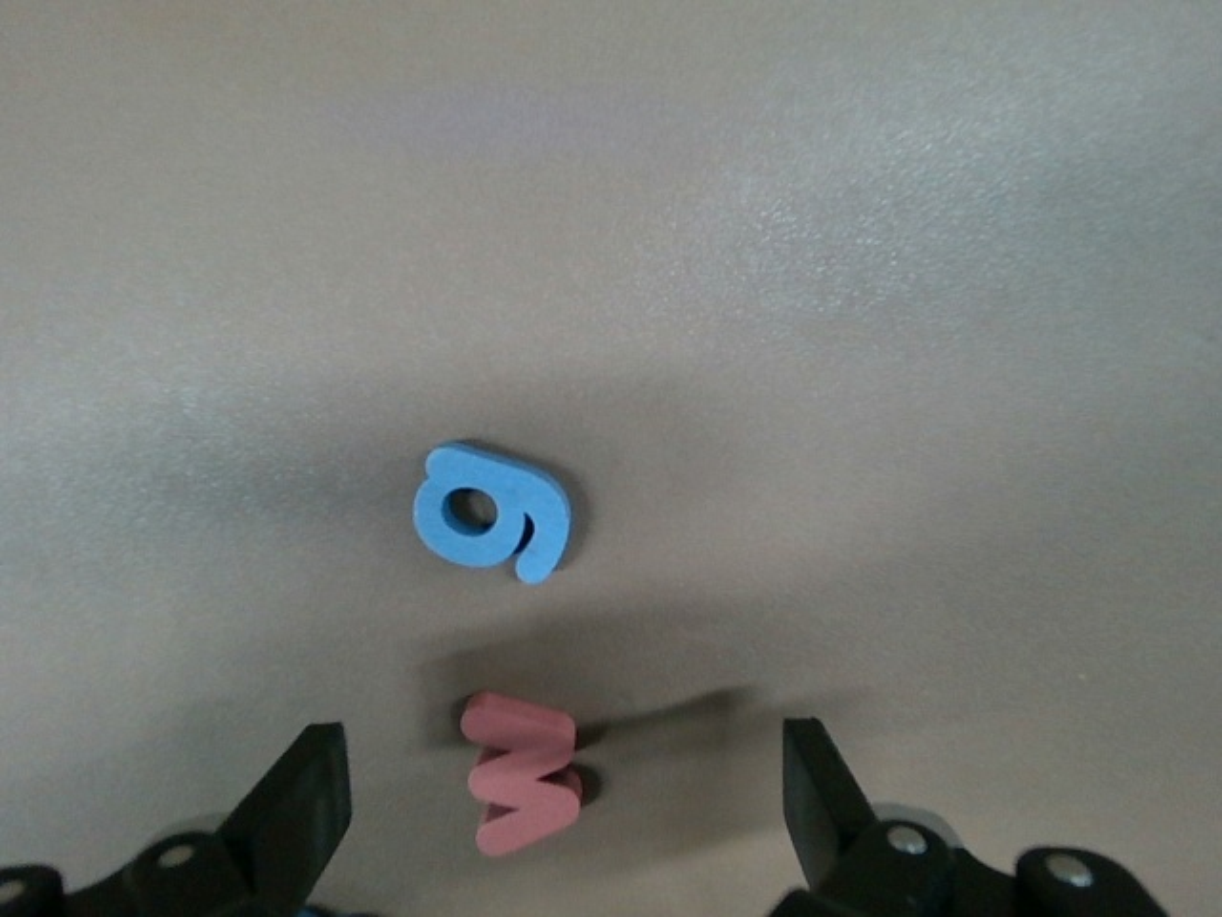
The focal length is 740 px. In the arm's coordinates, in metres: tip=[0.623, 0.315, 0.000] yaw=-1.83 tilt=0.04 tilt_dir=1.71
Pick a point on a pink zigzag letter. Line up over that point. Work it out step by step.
Pink zigzag letter: at (520, 768)
Spot straight below the gripper: (566, 730)
Gap right in the picture ≈ -0.010 m
Gap up in the picture ≈ -0.008 m
Picture right, in the arm's axes = (cos(yaw), sin(yaw)) = (cos(-1.83), sin(-1.83)) = (-0.256, -0.967)
Picture up, in the arm's axes = (-sin(yaw), cos(yaw)) = (0.967, -0.256)
Move = gap right · picture right + gap up · picture up = -0.010 · (-0.256, -0.967) + (-0.008) · (0.967, -0.256) = (-0.005, 0.012) m
Target = tip + move = (0.623, 0.315) + (-0.005, 0.012) = (0.618, 0.327) m
Distance to move = √((-0.005)² + 0.012²) = 0.013 m
Already lined up (within 0.02 m)? 0.013 < 0.02, so yes
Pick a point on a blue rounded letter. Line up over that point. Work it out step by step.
Blue rounded letter: at (491, 512)
Spot straight below the gripper: (566, 730)
Gap right in the picture ≈ -0.016 m
Gap up in the picture ≈ 0.049 m
Picture right, in the arm's axes = (cos(yaw), sin(yaw)) = (cos(-1.83), sin(-1.83)) = (-0.256, -0.967)
Picture up, in the arm's axes = (-sin(yaw), cos(yaw)) = (0.967, -0.256)
Move = gap right · picture right + gap up · picture up = -0.016 · (-0.256, -0.967) + 0.049 · (0.967, -0.256) = (0.051, 0.003) m
Target = tip + move = (0.623, 0.315) + (0.051, 0.003) = (0.674, 0.318) m
Distance to move = √(0.051² + 0.003²) = 0.051 m
Already lined up (within 0.02 m)? 0.051 ≥ 0.02, so no
